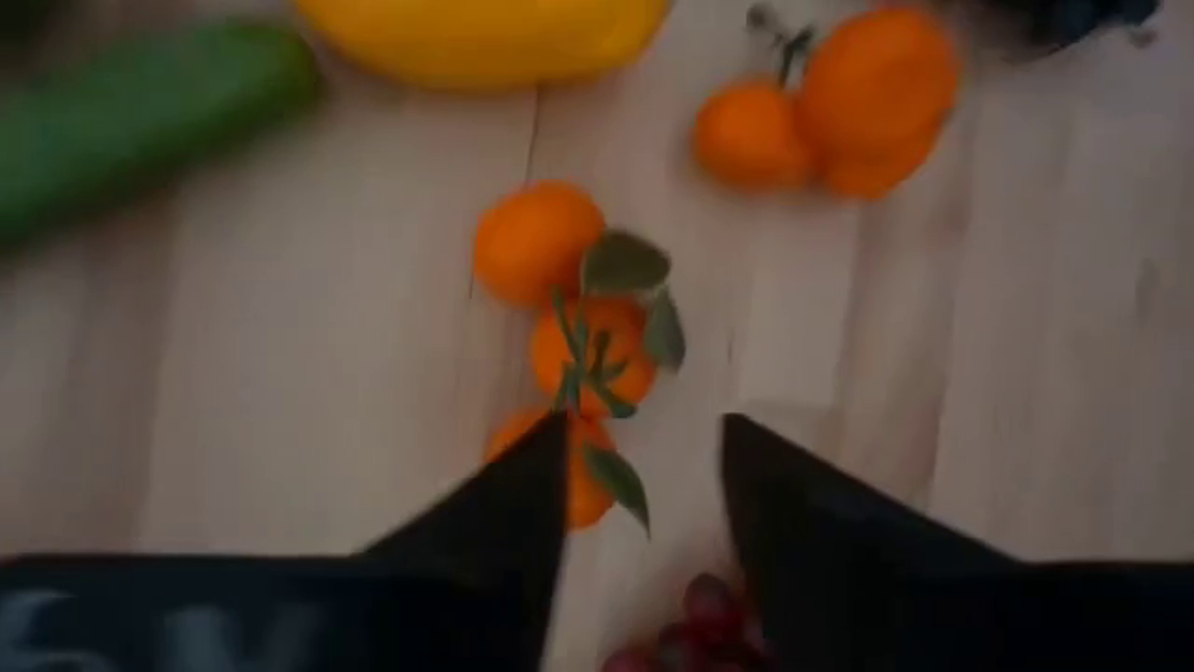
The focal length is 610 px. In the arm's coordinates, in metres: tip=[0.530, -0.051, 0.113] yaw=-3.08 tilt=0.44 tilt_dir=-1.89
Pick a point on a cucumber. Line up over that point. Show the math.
Cucumber: pixel (168, 101)
Going straight down, the gripper lands at: (577, 410)
Gap right in the image ~ -0.122 m
Gap up in the image ~ 0.092 m
Image right, in the arm's axes = (cos(yaw), sin(yaw)) = (cos(-3.08), sin(-3.08)) = (-0.998, -0.062)
Image up, in the arm's axes = (-sin(yaw), cos(yaw)) = (0.062, -0.998)
Move = gap right * image right + gap up * image up = -0.122 * (-0.998, -0.062) + 0.092 * (0.062, -0.998) = (0.127, -0.084) m
Target = tip + move = (0.530, -0.051) + (0.127, -0.084) = (0.657, -0.135) m
Length of the move = sqrt(0.127**2 + (-0.084)**2) = 0.152 m
Lined up to begin with (within 0.02 m)? 0.152 >= 0.02, so no
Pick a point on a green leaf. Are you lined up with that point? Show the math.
Green leaf: pixel (627, 264)
Going straight down, the gripper lands at: (577, 410)
Gap right in the image ~ 0.008 m
Gap up in the image ~ 0.045 m
Image right, in the arm's axes = (cos(yaw), sin(yaw)) = (cos(-3.08), sin(-3.08)) = (-0.998, -0.062)
Image up, in the arm's axes = (-sin(yaw), cos(yaw)) = (0.062, -0.998)
Move = gap right * image right + gap up * image up = 0.008 * (-0.998, -0.062) + 0.045 * (0.062, -0.998) = (-0.005, -0.045) m
Target = tip + move = (0.530, -0.051) + (-0.005, -0.045) = (0.525, -0.096) m
Length of the move = sqrt((-0.005)**2 + (-0.045)**2) = 0.045 m
Lined up (within 0.02 m)? 0.045 >= 0.02, so no
